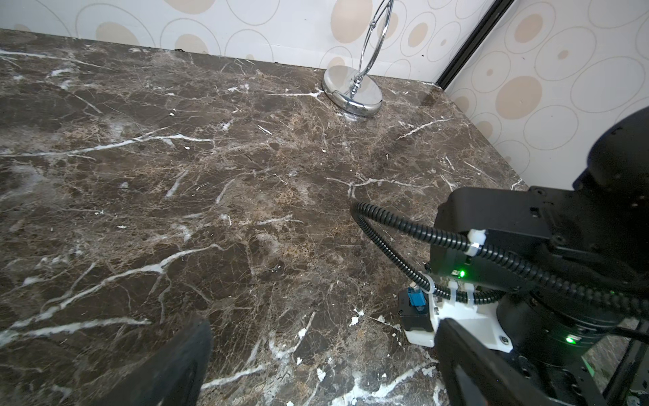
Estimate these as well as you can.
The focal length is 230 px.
Which direction, left or right, aligns the end effector with the marble at pixel [186, 170]?
(1) right
(2) left
(2)
how far in front of the tool tip is the marble at pixel [186, 170], along the approach
(1) 21.4 centimeters
(2) 11.0 centimeters
(1)
